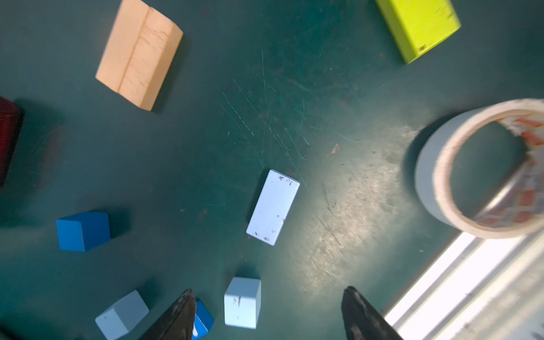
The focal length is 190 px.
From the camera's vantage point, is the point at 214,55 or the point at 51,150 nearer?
the point at 214,55

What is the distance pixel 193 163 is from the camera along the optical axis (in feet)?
0.623

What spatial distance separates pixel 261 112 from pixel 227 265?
0.148m

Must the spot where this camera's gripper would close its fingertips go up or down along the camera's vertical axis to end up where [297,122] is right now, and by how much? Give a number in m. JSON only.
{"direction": "up", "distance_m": 0.103}

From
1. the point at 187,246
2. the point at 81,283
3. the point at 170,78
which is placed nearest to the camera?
the point at 170,78

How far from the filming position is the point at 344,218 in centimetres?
17.7

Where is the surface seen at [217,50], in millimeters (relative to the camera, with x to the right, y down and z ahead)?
(-46, -113, 171)

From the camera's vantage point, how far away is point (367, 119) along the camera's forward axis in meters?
0.162

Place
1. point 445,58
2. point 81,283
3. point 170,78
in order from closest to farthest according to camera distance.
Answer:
point 445,58 → point 170,78 → point 81,283

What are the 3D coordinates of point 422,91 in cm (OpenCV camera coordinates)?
(12.5, -7.1, 15.4)

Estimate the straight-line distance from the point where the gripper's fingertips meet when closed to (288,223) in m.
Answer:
0.096

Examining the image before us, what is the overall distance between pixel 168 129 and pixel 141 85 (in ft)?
0.130

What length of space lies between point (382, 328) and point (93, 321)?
13.10 inches

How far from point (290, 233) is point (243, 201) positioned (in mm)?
55

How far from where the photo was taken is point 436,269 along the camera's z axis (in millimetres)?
172

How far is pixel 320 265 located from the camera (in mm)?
187

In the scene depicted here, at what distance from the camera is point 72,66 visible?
0.193m

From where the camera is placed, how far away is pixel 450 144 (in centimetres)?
13.5

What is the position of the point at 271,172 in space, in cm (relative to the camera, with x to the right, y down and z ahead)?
(0.2, -1.0, 16.8)

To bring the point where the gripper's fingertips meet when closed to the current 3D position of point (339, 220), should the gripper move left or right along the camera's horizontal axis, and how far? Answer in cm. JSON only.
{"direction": "right", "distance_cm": 6.7}

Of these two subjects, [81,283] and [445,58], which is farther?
[81,283]

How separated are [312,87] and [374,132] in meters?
0.064

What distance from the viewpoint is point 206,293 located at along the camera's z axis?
209 mm

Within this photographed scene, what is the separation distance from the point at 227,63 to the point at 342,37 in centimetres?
9.9

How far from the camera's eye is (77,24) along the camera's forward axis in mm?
186

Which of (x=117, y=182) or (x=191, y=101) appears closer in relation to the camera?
(x=191, y=101)

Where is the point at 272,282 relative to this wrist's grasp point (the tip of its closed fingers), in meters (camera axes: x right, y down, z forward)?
(0.005, 0.042, 0.103)
